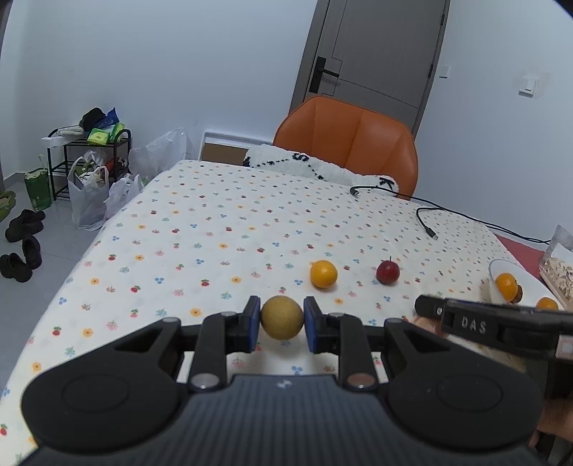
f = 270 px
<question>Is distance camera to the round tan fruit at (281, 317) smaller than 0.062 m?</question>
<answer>No</answer>
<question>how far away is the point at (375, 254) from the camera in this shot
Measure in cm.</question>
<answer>30.4</answer>
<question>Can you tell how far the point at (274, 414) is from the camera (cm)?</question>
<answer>4.8</answer>
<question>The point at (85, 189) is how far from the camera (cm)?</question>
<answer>114.8</answer>
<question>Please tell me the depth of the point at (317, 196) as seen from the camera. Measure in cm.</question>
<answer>41.5</answer>
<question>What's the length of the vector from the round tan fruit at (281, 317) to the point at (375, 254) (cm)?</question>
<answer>20.0</answer>
